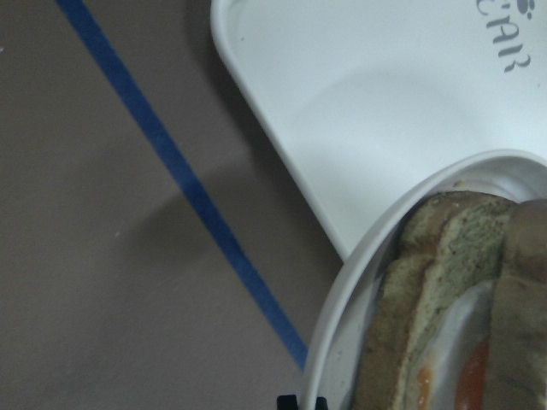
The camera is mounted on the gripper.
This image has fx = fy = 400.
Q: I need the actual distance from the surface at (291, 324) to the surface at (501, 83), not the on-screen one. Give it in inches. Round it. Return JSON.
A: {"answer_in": 8}
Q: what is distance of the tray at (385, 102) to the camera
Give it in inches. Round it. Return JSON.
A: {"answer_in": 9}
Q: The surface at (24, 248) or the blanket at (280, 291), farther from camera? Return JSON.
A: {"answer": null}
